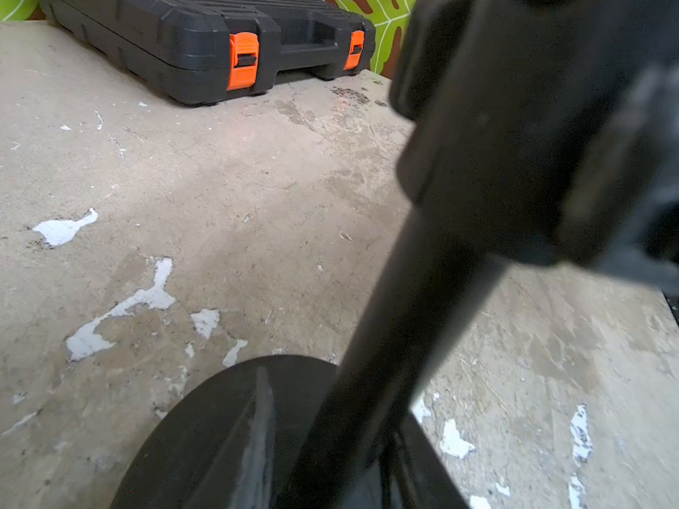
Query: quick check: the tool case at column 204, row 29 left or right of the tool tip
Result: Looks like left.
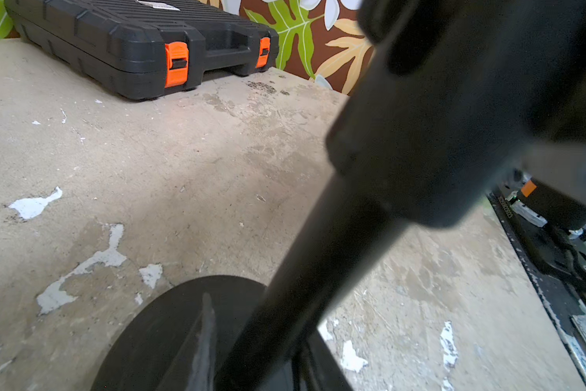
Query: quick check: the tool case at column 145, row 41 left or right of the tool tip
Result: Looks like left.
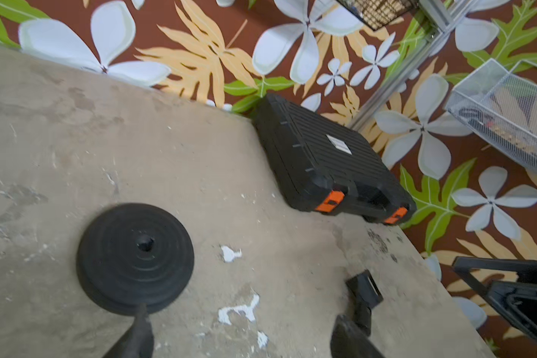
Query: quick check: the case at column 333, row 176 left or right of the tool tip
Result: Looks like right.
